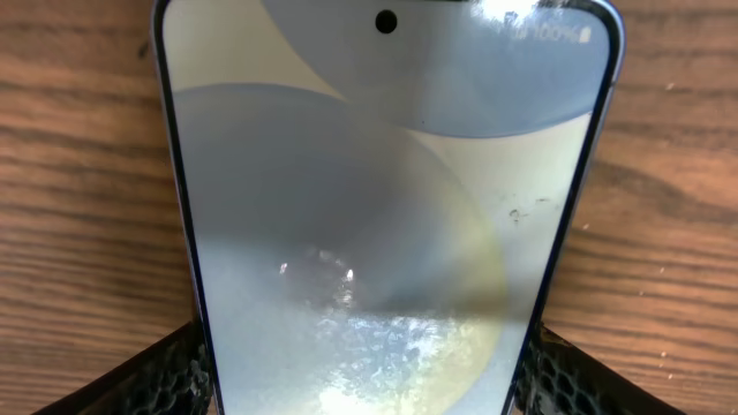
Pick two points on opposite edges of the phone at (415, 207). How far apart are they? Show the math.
True size ≈ 7.6 cm
Edges: (181, 207), (573, 207)
Size in pixels = 573 - 181 = 392 px
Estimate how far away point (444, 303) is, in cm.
8.2
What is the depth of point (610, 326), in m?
0.094
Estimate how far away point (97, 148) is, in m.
0.076
